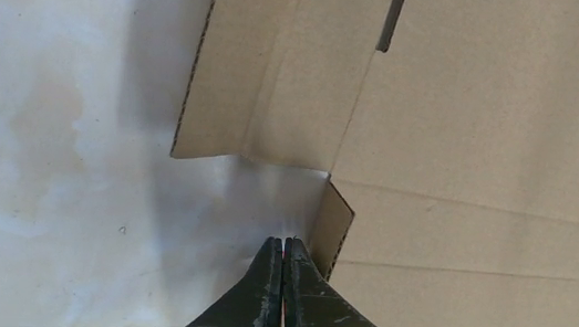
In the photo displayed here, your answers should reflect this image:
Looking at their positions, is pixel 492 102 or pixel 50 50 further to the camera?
pixel 492 102

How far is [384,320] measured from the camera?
0.612 feet

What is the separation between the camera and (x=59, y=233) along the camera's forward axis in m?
0.125

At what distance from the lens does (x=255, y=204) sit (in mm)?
147

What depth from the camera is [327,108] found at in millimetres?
151

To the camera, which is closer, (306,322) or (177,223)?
(306,322)

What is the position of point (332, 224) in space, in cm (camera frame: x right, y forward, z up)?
(1.4, 15.9, -2.1)

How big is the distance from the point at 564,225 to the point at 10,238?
219 millimetres

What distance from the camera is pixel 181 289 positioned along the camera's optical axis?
0.474 feet

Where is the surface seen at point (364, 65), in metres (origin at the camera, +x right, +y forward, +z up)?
(0.023, 0.152, 0.030)

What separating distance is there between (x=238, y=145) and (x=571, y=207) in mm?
162

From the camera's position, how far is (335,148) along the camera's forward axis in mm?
156

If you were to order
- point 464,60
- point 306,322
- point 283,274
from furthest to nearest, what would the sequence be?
1. point 464,60
2. point 283,274
3. point 306,322

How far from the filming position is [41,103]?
0.115m

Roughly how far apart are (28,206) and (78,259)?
0.020 m

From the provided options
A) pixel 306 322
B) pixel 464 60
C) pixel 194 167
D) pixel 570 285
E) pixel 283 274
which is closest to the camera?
pixel 306 322

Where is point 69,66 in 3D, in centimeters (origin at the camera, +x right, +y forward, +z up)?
(-5.3, 11.5, 2.3)

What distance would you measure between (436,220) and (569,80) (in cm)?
7.7

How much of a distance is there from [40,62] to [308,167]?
8.0cm

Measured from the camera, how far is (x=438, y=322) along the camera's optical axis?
20.0cm

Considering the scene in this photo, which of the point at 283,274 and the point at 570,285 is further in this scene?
the point at 570,285

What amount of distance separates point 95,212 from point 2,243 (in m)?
0.024

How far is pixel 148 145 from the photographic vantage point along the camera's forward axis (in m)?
0.128
